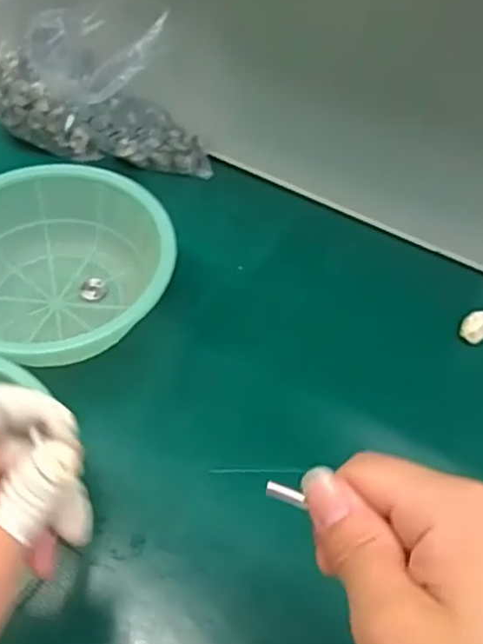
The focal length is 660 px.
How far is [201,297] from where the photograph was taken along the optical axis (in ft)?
1.757

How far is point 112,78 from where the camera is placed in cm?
51.6

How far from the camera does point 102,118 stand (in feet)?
2.087

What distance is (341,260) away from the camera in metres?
0.570

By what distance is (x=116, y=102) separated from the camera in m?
0.639

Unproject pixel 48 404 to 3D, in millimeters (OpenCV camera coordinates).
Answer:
(-86, 36, 275)

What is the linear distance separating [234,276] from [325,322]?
0.270ft

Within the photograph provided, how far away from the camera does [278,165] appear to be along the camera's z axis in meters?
0.751

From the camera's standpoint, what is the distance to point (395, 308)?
0.542m

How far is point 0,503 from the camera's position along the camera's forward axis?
0.246 meters

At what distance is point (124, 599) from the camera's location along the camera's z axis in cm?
37.9

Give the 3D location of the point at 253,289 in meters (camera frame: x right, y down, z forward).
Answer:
(0.005, -0.024, 0.548)

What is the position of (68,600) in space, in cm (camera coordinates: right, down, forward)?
(-10.6, 17.0, 37.5)

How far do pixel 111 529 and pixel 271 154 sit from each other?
47.8 centimetres

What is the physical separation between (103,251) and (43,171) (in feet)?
0.265
